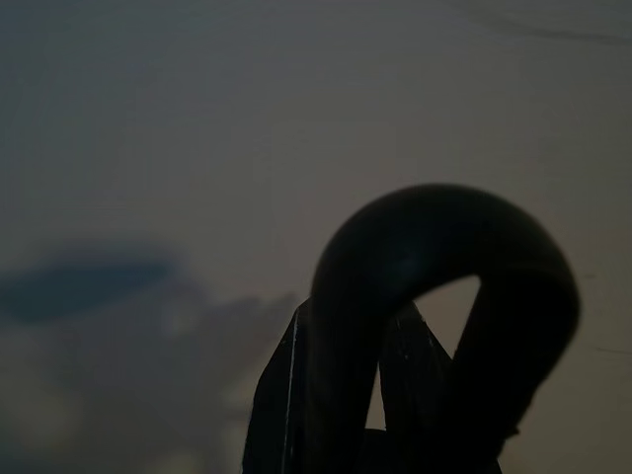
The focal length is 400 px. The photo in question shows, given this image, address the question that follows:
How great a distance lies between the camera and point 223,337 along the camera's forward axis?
0.704 feet

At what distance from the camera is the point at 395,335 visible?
0.238 feet

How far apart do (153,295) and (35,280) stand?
0.055 m

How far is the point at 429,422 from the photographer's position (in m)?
0.073

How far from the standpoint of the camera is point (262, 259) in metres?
0.191

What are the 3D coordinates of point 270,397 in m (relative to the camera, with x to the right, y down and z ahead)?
(-0.008, 0.029, 0.070)

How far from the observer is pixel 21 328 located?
0.207 metres

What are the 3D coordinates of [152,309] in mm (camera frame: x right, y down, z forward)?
(-82, 40, 204)

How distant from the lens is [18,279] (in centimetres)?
19.2

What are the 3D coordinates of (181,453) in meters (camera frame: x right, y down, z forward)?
(-0.088, 0.148, 0.266)

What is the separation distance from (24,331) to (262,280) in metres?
0.127

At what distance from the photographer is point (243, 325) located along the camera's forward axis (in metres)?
0.211

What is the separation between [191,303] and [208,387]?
6.2 centimetres

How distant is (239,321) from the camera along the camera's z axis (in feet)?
0.687

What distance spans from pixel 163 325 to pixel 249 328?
44mm

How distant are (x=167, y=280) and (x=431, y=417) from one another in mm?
154

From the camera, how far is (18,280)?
192 mm

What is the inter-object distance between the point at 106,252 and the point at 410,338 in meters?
0.159
